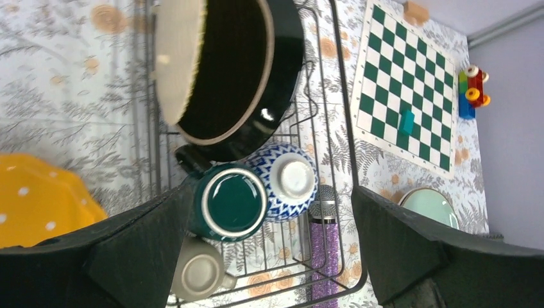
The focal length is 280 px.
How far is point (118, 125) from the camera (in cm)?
34.0
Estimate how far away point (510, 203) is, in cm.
68.5
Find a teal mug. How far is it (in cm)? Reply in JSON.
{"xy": [223, 186], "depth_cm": 27.9}
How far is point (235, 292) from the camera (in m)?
0.378
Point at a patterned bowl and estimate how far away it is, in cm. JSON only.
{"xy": [280, 163], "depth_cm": 35.6}
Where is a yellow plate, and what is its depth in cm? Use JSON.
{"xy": [50, 208], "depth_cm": 29.0}
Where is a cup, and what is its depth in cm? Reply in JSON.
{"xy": [201, 276], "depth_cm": 28.6}
